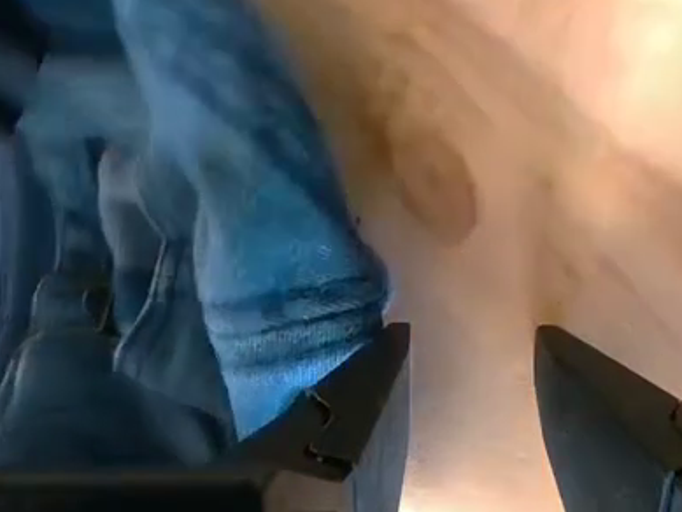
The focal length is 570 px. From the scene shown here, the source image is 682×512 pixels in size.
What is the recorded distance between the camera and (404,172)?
0.125 metres

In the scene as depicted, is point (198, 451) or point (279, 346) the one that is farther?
point (198, 451)

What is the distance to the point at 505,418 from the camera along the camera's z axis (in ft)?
0.383

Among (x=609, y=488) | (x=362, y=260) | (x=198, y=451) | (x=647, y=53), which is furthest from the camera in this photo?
(x=198, y=451)

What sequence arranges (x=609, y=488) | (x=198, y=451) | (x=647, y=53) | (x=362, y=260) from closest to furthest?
(x=609, y=488) → (x=647, y=53) → (x=362, y=260) → (x=198, y=451)

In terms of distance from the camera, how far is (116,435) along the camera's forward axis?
160 mm

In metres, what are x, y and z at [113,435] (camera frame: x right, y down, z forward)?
(-0.059, 0.047, 0.160)

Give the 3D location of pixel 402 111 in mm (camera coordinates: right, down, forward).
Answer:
(14, -32, 124)

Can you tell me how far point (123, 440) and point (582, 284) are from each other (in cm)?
12.4

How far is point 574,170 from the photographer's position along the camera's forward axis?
10.1 centimetres

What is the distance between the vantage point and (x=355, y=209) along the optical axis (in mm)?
135

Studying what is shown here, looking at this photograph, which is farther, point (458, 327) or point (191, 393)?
point (191, 393)

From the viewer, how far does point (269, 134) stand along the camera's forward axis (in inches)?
4.60

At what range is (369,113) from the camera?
0.425 feet

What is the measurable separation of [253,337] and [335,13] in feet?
0.246

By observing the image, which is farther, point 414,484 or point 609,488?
point 414,484

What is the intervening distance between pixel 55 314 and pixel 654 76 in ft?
0.559

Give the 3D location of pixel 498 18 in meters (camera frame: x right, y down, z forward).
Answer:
(0.031, -0.046, 0.107)

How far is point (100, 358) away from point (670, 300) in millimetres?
148

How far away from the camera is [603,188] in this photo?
0.321 feet

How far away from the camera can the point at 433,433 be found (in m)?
0.129

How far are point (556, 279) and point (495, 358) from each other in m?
0.022
